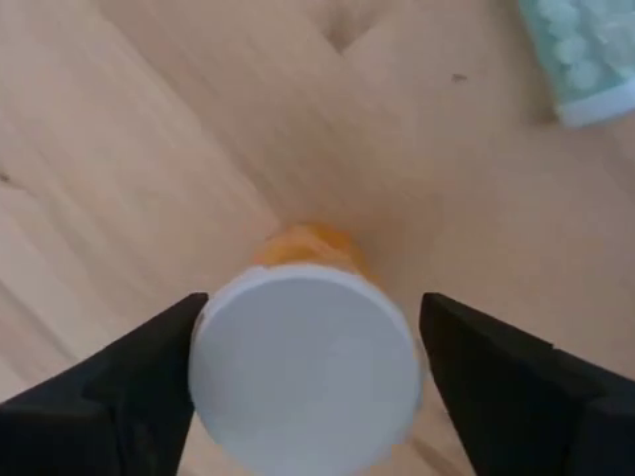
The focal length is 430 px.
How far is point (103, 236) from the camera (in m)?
0.151
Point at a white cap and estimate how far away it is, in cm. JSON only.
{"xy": [304, 369], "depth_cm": 7.8}
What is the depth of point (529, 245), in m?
0.140
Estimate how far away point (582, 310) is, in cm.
14.4
